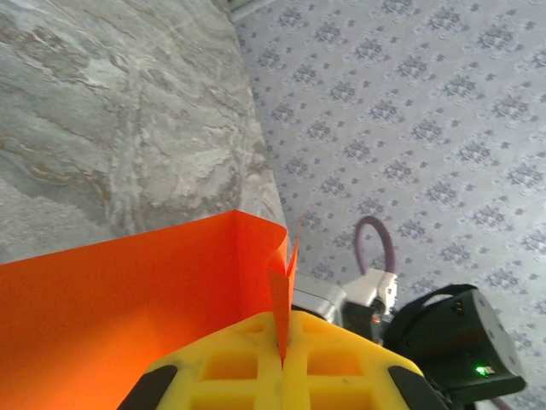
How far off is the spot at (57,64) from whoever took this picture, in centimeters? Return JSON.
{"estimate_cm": 29.8}

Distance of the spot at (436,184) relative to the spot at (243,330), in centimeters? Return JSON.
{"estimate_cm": 60.4}

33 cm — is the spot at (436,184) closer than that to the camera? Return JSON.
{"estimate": false}

